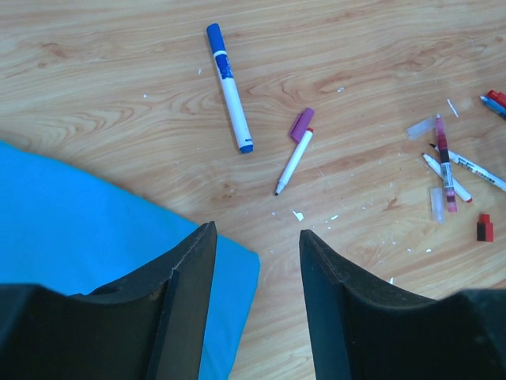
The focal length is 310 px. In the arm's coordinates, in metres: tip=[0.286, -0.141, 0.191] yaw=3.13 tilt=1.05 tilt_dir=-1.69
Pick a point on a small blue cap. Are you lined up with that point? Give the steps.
Small blue cap: pixel (248, 148)
Where the gripper would land if lowered straight down: (228, 237)
Gap right in the picture ≈ 0.017 m
Gap up in the picture ≈ 0.093 m
Picture right, in the arm's axes = (cos(yaw), sin(yaw)) = (cos(3.13), sin(3.13)) = (-1.000, 0.012)
Picture up, in the arm's axes = (-sin(yaw), cos(yaw)) = (-0.012, -1.000)
Move = gap right * picture right + gap up * picture up = 0.017 * (-1.000, 0.012) + 0.093 * (-0.012, -1.000) = (-0.018, -0.093) m
Target = tip + move = (0.286, -0.141) + (-0.018, -0.093) = (0.268, -0.234) m
Length of the move = sqrt((-0.018)^2 + (-0.093)^2) = 0.095 m
Lined up (within 0.02 m)? 0.095 >= 0.02, so no
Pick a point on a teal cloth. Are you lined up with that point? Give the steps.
Teal cloth: pixel (76, 233)
Where the gripper would land if lowered straight down: (228, 237)
Gap right in the picture ≈ -0.135 m
Gap up in the picture ≈ -0.001 m
Picture right, in the arm's axes = (cos(yaw), sin(yaw)) = (cos(3.13), sin(3.13)) = (-1.000, 0.012)
Picture up, in the arm's axes = (-sin(yaw), cos(yaw)) = (-0.012, -1.000)
Move = gap right * picture right + gap up * picture up = -0.135 * (-1.000, 0.012) + (-0.001) * (-0.012, -1.000) = (0.135, -0.001) m
Target = tip + move = (0.286, -0.141) + (0.135, -0.001) = (0.421, -0.142) m
Length of the move = sqrt(0.135^2 + (-0.001)^2) = 0.135 m
Lined up (within 0.02 m)? 0.135 >= 0.02, so no
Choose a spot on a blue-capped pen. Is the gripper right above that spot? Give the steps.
Blue-capped pen: pixel (491, 103)
Where the gripper would land if lowered straight down: (228, 237)
Gap right in the picture ≈ 0.336 m
Gap up in the picture ≈ 0.184 m
Picture right, in the arm's axes = (cos(yaw), sin(yaw)) = (cos(3.13), sin(3.13)) = (-1.000, 0.012)
Picture up, in the arm's axes = (-sin(yaw), cos(yaw)) = (-0.012, -1.000)
Move = gap right * picture right + gap up * picture up = 0.336 * (-1.000, 0.012) + 0.184 * (-0.012, -1.000) = (-0.338, -0.180) m
Target = tip + move = (0.286, -0.141) + (-0.338, -0.180) = (-0.052, -0.321) m
Length of the move = sqrt((-0.338)^2 + (-0.180)^2) = 0.383 m
Lined up (within 0.02 m)? 0.383 >= 0.02, so no
